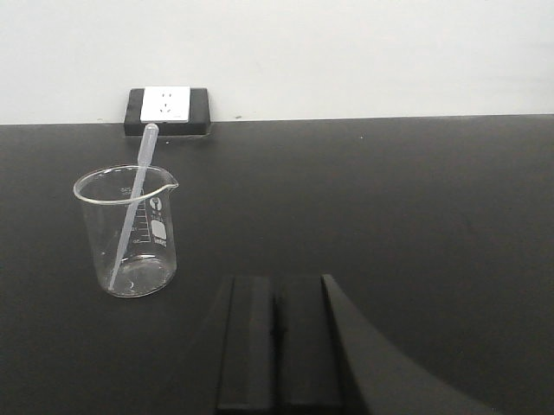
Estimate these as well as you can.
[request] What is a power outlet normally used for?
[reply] It is used to plug in electrical devices so they can get power.
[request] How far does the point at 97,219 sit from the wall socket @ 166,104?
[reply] 20.2 inches
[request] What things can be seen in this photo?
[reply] There is a clear beaker with a thin translucent stick-like tool in it, a power outlet, a dark tabletop, a pale wall and part of a dark gripper.
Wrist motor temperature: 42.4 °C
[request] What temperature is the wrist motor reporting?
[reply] The wrist motor is reporting 42.4 °C.
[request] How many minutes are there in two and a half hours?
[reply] 150 minutes
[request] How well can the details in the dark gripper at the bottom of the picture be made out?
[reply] They are hard to make out because the gripper is very dark and blends into the dark surface.
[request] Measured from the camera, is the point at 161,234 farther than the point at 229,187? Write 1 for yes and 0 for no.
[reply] 0
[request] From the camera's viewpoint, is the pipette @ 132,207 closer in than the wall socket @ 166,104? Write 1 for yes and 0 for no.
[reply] 1
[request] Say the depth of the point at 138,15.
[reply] 30.7 inches
